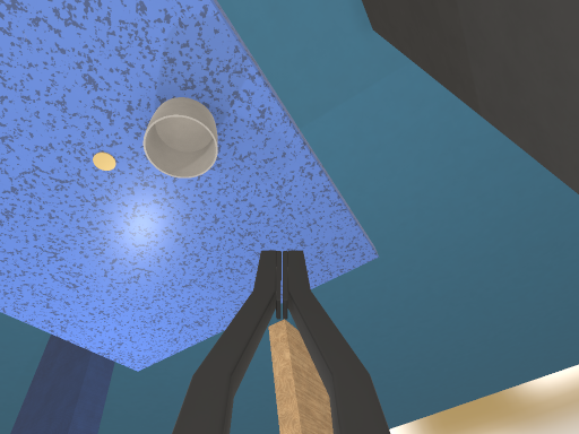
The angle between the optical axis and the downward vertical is 42°.
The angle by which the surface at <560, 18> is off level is 90°.
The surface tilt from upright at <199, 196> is 90°.
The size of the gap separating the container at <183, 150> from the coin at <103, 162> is 6.1 centimeters.
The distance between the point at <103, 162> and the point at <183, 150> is 9.6 centimeters.
